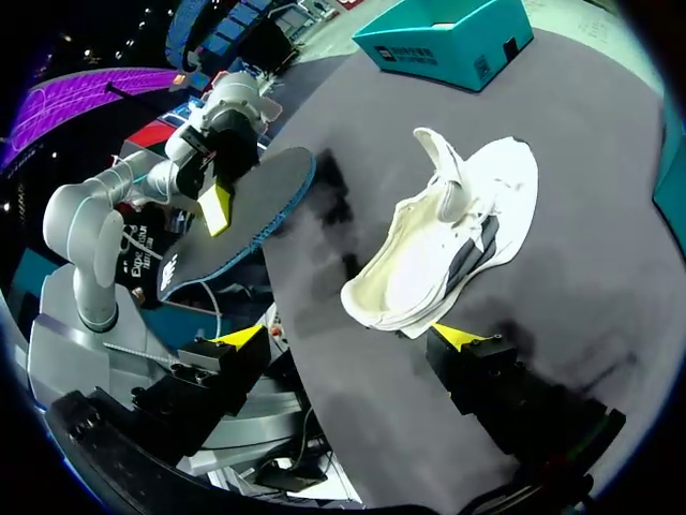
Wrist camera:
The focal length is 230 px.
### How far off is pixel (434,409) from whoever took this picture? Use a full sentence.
The distance between the camera and pixel (434,409) comes out to 21.6 cm.

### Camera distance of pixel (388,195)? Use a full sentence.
From where the picture was taken, pixel (388,195) is about 37.2 cm away.

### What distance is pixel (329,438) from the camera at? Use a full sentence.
The estimated depth of pixel (329,438) from the camera is 28.8 cm.

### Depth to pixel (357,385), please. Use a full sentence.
Measured from the camera, pixel (357,385) is 29.6 cm away.

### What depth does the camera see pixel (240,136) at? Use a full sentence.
From where the picture was taken, pixel (240,136) is about 21.7 cm away.

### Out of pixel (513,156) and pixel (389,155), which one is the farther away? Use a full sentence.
Of pixel (513,156) and pixel (389,155), the camera is farther from pixel (389,155).

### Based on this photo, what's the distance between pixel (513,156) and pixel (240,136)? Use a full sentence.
Pixel (513,156) and pixel (240,136) sit about 31.1 cm from each other.

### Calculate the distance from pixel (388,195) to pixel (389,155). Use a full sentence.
Pixel (388,195) and pixel (389,155) sit about 9.1 cm from each other.

